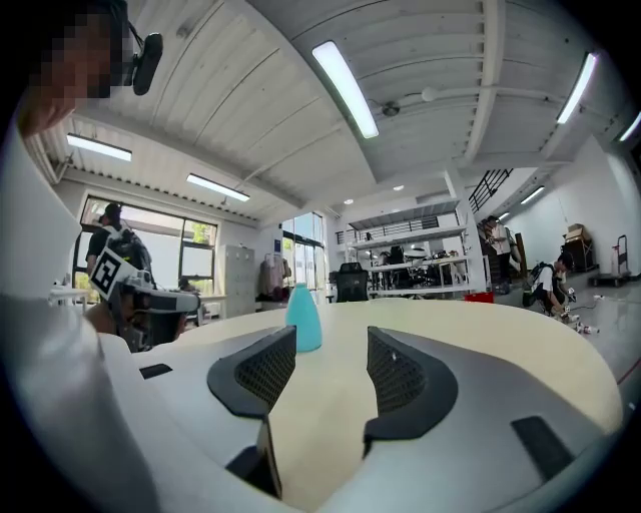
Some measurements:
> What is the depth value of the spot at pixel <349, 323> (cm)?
46.6 cm, roughly.
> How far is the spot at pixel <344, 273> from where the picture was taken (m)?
About 2.312 m.
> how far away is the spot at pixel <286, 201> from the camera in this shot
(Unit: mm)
The spot at pixel <286, 201> sits about 3382 mm away.
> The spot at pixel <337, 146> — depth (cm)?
I'd say 214.3 cm.
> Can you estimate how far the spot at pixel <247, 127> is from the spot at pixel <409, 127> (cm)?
About 232.9 cm.
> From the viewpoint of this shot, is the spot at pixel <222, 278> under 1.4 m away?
no
